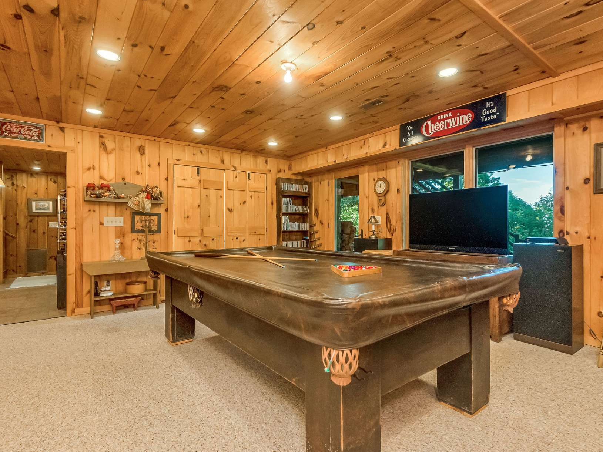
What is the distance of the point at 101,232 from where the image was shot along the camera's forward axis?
14.3ft

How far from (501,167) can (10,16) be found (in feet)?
13.9

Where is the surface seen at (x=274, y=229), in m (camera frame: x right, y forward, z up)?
(-0.47, 5.74, -0.07)

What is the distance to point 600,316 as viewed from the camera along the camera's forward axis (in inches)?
105

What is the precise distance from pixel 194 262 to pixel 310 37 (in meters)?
1.76

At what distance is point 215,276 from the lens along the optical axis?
1.55 metres

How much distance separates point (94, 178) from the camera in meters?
4.30

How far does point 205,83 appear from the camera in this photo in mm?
2895

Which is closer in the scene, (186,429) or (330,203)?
(186,429)

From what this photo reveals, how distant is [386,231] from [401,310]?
346 centimetres

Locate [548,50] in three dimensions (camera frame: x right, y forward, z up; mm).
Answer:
(1813, 2282, 1290)

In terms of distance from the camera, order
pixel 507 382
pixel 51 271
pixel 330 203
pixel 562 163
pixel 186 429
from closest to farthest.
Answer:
pixel 186 429
pixel 507 382
pixel 562 163
pixel 330 203
pixel 51 271

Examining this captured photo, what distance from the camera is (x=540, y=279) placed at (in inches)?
108

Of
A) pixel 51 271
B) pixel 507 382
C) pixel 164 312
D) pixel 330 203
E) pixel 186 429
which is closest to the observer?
pixel 186 429

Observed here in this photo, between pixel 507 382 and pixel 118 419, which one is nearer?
pixel 118 419

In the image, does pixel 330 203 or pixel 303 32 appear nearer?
pixel 303 32

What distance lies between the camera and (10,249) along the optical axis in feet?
23.8

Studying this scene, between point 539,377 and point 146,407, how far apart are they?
2.62m

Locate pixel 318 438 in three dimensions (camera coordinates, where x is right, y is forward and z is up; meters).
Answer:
(0.07, 1.25, -0.85)

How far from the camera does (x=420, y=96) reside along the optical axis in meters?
3.13

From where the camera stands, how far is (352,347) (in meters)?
0.97

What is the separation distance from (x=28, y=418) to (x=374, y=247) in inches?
137

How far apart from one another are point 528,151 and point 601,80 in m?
0.86
